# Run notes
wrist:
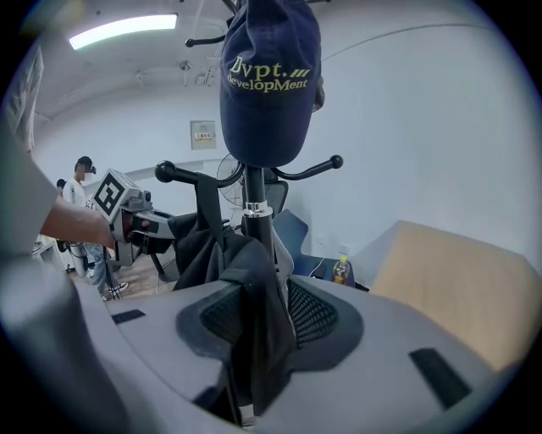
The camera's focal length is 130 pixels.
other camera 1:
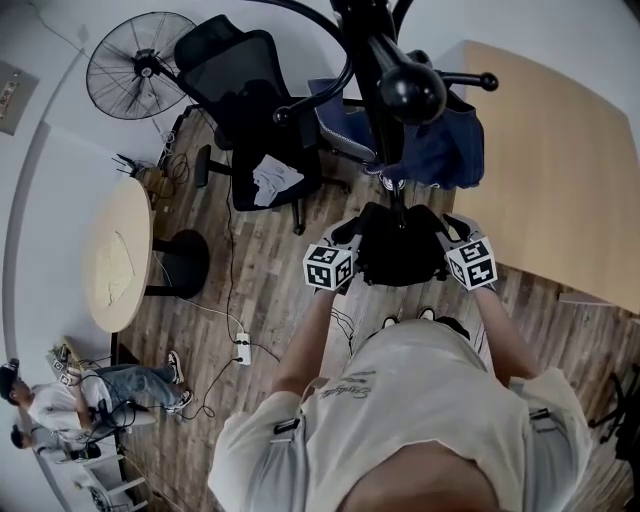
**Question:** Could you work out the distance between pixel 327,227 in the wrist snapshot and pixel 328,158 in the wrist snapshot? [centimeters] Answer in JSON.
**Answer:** {"result_cm": 63.2}

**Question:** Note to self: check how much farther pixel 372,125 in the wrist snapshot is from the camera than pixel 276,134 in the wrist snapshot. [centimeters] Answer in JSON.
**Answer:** {"result_cm": 49.4}

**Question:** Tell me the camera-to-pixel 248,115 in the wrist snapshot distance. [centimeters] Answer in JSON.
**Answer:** {"result_cm": 12.1}

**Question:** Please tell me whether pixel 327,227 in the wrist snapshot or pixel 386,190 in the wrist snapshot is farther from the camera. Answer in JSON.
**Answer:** {"result": "pixel 327,227 in the wrist snapshot"}

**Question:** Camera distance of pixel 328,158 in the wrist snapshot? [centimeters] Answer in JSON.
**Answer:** {"result_cm": 100.0}

